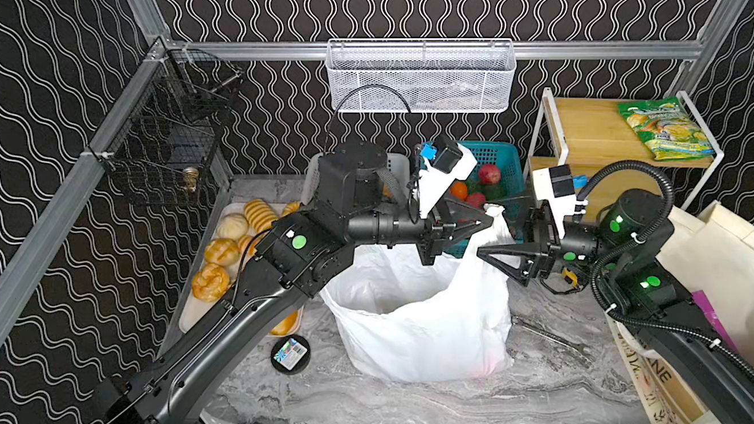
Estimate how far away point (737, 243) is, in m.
0.776
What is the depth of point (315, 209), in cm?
48.2
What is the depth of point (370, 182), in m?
0.450
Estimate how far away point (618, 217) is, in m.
0.513
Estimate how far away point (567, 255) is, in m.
0.572
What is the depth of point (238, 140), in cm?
117.0
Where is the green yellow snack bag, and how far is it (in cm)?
(669, 133), 80.0 cm
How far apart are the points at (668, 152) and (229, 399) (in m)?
0.967
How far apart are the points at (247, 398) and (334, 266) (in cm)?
55.0
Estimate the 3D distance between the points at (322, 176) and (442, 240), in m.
0.156
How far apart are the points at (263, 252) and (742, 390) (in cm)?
51.9
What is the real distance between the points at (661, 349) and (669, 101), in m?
0.601
